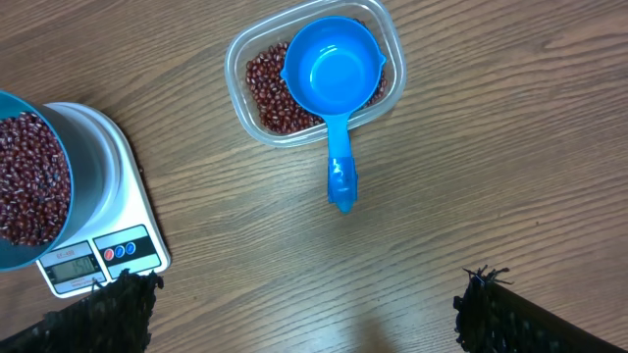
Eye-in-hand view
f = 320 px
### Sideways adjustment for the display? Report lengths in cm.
left by 28.2

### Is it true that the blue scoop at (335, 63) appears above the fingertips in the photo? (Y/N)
Y.

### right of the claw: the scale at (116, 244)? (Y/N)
N.

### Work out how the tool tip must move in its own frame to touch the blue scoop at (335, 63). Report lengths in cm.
right by 2.2, up by 4.0, forward by 26.9

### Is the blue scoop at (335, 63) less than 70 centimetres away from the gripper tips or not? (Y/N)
Y.

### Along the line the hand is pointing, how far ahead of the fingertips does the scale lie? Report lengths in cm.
22.9

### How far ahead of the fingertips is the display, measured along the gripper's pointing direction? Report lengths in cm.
22.3

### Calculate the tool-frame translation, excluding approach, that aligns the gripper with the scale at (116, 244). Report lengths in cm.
left by 23.0, down by 15.7

